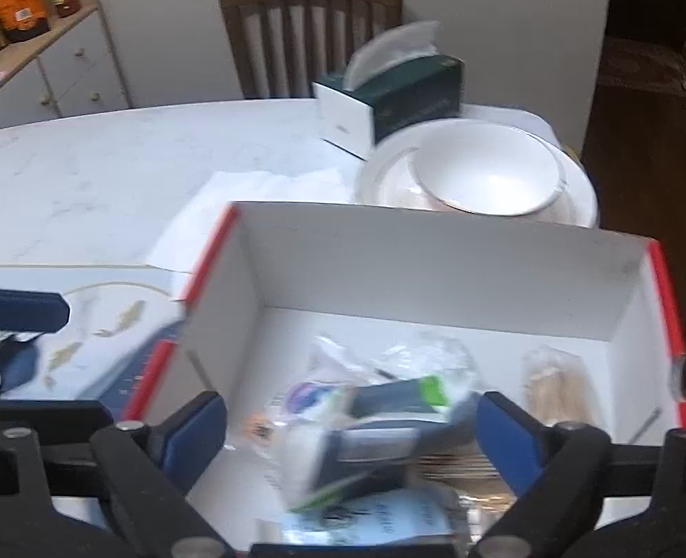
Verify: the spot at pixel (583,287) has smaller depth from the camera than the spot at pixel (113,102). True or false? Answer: true
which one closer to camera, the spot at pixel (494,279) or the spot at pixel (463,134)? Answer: Should be the spot at pixel (494,279).
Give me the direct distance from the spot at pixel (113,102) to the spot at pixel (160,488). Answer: 146.1 centimetres
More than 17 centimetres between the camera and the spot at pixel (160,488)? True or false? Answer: false
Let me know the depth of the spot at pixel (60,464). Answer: Roughly 7.8 centimetres from the viewpoint.
